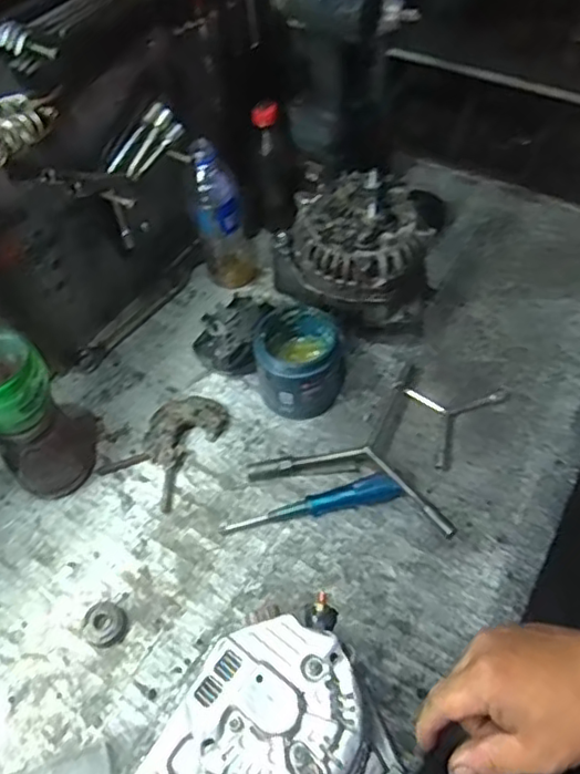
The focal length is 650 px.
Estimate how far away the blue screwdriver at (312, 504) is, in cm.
67.4
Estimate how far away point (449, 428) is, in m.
0.732
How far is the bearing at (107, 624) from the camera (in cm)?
60.8
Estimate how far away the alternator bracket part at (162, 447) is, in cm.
72.4
